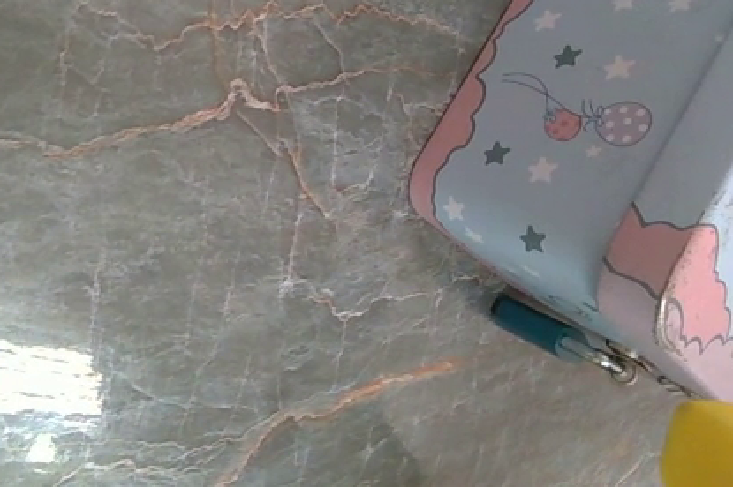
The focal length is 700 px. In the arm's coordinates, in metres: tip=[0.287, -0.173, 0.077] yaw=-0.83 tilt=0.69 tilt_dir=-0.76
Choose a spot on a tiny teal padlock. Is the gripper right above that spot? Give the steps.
Tiny teal padlock: pixel (541, 325)
Going straight down, the gripper lands at: (110, 248)
Gap right in the picture ≈ 0.128 m
Gap up in the picture ≈ -0.067 m
Picture right, in the arm's axes = (cos(yaw), sin(yaw)) = (cos(-0.83), sin(-0.83)) = (0.675, -0.738)
Picture up, in the arm's axes = (-sin(yaw), cos(yaw)) = (0.738, 0.675)
Move = gap right * picture right + gap up * picture up = 0.128 * (0.675, -0.738) + (-0.067) * (0.738, 0.675) = (0.037, -0.140) m
Goal = tip + move = (0.287, -0.173) + (0.037, -0.140) = (0.324, -0.313) m
Distance to move = sqrt(0.037^2 + (-0.140)^2) = 0.145 m
Lined up (within 0.02 m)? 0.145 >= 0.02, so no
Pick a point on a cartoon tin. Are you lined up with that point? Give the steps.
Cartoon tin: pixel (634, 87)
Going straight down, the gripper lands at: (110, 248)
Gap right in the picture ≈ 0.109 m
Gap up in the picture ≈ 0.023 m
Picture right, in the arm's axes = (cos(yaw), sin(yaw)) = (cos(-0.83), sin(-0.83)) = (0.675, -0.738)
Picture up, in the arm's axes = (-sin(yaw), cos(yaw)) = (0.738, 0.675)
Move = gap right * picture right + gap up * picture up = 0.109 * (0.675, -0.738) + 0.023 * (0.738, 0.675) = (0.091, -0.065) m
Goal = tip + move = (0.287, -0.173) + (0.091, -0.065) = (0.378, -0.238) m
Distance to move = sqrt(0.091^2 + (-0.065)^2) = 0.112 m
Lined up (within 0.02 m)? 0.112 >= 0.02, so no
